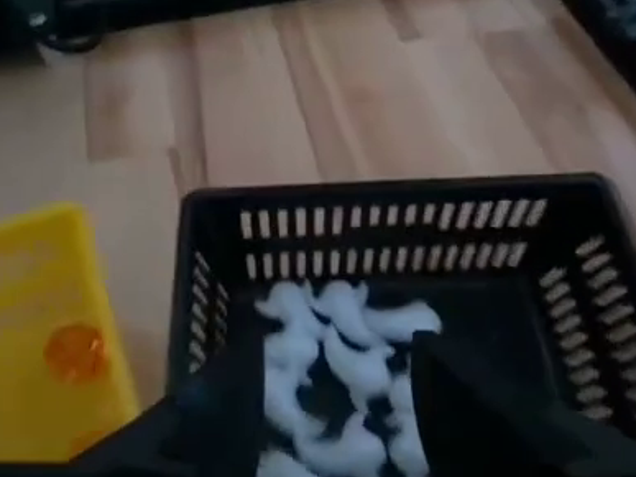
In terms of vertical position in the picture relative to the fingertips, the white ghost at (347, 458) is further down.
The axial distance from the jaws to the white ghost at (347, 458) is 54 mm.
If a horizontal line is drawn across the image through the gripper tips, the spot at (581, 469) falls below it.
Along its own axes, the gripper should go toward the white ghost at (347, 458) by 12 mm to the right and 74 mm down.
